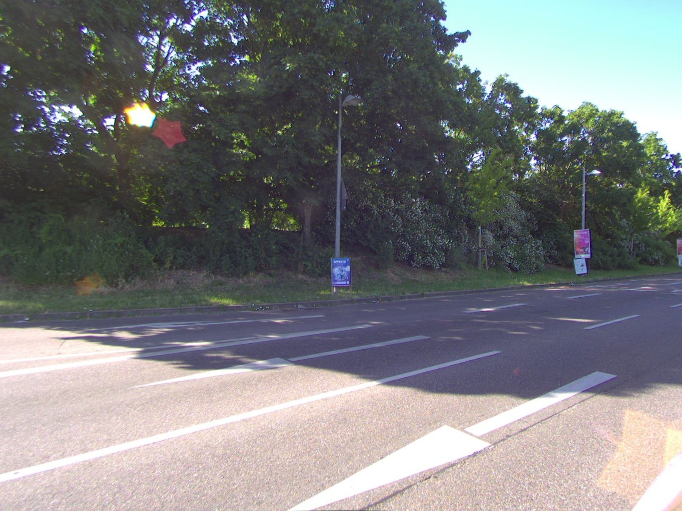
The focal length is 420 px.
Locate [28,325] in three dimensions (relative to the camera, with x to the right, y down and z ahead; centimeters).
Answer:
(-618, 133, 846)

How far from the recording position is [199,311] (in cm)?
1058

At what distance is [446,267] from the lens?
21231 mm

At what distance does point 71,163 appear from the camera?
15.0 metres

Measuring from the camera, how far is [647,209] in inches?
1408

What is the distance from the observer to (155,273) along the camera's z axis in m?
12.9

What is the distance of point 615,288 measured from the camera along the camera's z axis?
1782 cm

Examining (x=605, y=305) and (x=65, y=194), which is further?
(x=65, y=194)

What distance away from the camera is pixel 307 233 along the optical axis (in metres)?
16.7

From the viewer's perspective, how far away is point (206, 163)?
12275 millimetres

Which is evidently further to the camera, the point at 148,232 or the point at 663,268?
the point at 663,268

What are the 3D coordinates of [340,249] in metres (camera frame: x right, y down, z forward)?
(-0.02, -0.22, 16.80)

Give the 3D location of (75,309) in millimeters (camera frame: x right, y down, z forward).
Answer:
(-5993, 1175, 9644)

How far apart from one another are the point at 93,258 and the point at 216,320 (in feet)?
17.5

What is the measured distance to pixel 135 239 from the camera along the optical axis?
43.4ft

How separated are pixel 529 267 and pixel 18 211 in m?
23.4

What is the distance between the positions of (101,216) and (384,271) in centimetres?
1087

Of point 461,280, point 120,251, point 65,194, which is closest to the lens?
point 120,251

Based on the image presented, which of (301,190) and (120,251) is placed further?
(301,190)

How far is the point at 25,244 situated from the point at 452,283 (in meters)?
14.5

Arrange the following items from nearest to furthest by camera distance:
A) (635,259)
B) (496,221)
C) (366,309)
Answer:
(366,309), (496,221), (635,259)

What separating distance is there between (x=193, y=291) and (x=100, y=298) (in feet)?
8.08

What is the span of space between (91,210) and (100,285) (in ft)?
11.3
